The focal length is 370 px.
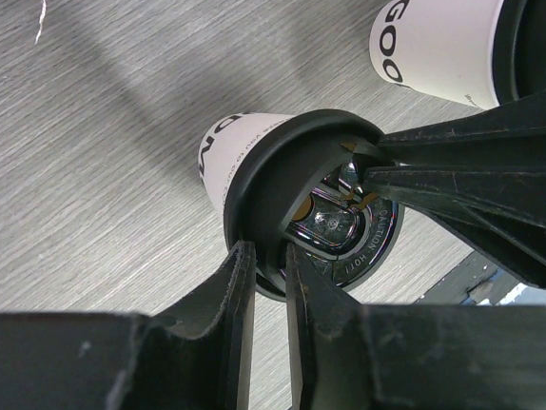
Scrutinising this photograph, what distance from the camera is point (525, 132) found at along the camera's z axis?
110 millimetres

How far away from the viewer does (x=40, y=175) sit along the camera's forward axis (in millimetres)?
212

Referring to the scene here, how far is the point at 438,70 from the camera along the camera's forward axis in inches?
8.29

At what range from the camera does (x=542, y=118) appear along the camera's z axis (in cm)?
10.7

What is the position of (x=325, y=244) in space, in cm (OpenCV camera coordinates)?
(2.2, 1.6, 15.8)

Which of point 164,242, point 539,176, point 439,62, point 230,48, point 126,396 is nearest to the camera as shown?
point 126,396

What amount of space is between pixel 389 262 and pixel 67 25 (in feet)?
1.026

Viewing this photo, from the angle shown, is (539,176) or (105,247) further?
(105,247)

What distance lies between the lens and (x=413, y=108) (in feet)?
1.008

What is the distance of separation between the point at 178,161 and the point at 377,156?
0.139m

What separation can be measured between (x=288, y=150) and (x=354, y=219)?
4.1 cm

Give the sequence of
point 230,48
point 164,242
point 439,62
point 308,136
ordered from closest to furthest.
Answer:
point 308,136 < point 439,62 < point 230,48 < point 164,242

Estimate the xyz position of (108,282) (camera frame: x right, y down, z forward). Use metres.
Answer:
(-0.110, 0.052, 0.251)

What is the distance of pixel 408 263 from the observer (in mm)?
371

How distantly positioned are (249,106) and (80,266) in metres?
0.151

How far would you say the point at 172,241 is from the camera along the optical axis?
0.259 meters

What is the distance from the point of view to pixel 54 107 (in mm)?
204

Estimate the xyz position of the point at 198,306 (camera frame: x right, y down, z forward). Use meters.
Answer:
(-0.017, 0.023, 0.083)

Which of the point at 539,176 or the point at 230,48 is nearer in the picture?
the point at 539,176

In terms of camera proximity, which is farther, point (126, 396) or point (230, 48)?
point (230, 48)

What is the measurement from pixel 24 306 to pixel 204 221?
0.404 ft

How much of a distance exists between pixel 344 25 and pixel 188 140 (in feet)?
0.440

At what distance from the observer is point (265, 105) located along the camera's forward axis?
25.4 cm
